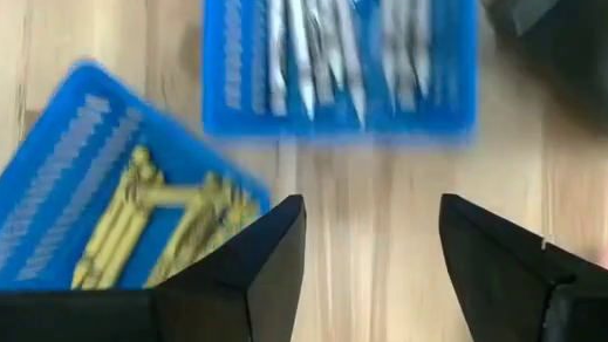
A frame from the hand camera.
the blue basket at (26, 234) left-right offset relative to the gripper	left by 18 cm
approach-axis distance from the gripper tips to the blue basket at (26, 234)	8 cm
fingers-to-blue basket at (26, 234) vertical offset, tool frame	down by 6 cm
